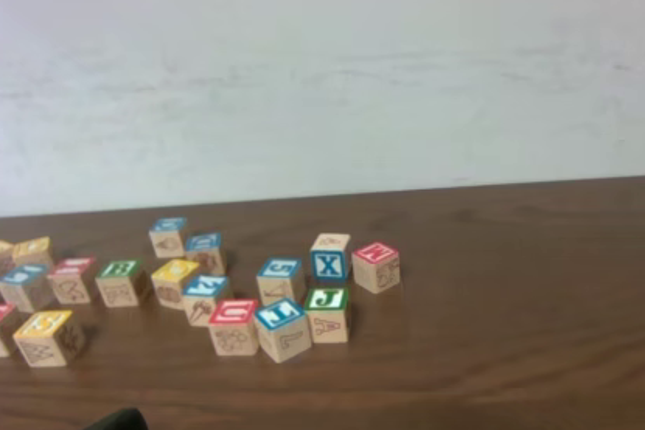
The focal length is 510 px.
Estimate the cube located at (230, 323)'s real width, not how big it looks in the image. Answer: 1.3in.
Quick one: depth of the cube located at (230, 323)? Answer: 14.1in.
